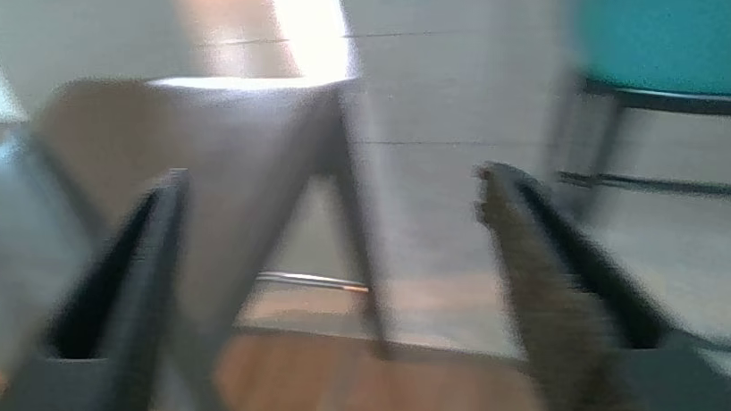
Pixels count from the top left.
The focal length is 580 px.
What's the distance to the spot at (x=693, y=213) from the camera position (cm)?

Its depth is about 119.1 centimetres.

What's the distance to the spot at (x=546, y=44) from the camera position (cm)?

Its depth is about 170.9 centimetres.

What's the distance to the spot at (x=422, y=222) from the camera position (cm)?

Its depth is about 125.5 centimetres.

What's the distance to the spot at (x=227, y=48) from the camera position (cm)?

Its depth is about 196.3 centimetres.

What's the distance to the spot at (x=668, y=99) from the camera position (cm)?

Its depth is about 56.6 centimetres.

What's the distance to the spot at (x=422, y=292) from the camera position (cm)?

Its depth is about 111.7 centimetres.

